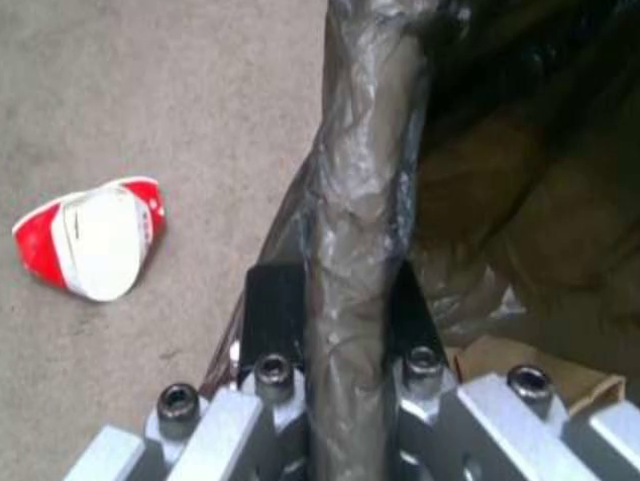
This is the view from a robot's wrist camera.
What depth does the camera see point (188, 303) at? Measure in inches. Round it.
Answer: ~21 inches
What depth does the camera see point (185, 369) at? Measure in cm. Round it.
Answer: ~48 centimetres
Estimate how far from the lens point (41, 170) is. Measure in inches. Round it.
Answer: ~23 inches
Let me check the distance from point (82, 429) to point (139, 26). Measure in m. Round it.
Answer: ~0.55 metres
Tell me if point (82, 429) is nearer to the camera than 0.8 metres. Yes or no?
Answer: Yes
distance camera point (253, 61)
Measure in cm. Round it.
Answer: ~80 centimetres
